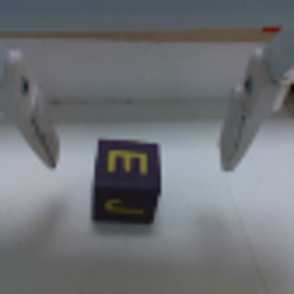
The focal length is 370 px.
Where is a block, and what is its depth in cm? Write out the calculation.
Position in the image: (127, 187)
Edges: (126, 141), (126, 222)
Span in the image = 222 − 141 = 81 px
True span ≈ 4.4 cm
Distance = focal length × true span / span in the image = 370 × 4.4 / 81 = 20.1 cm
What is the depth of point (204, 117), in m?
0.275
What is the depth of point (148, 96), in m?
0.276
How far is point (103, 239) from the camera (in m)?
0.200
